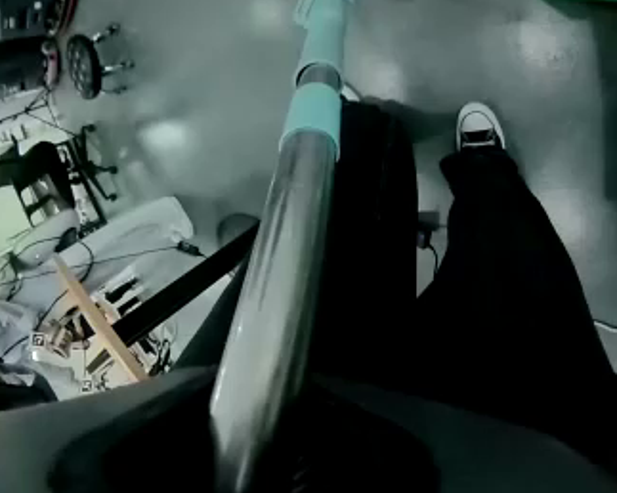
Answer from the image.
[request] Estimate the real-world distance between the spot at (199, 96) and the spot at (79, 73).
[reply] 73.5 centimeters or so.
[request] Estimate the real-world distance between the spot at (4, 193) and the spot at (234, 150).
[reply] 715.7 centimeters or so.
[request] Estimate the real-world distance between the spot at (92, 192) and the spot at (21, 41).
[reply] 152.8 centimeters or so.
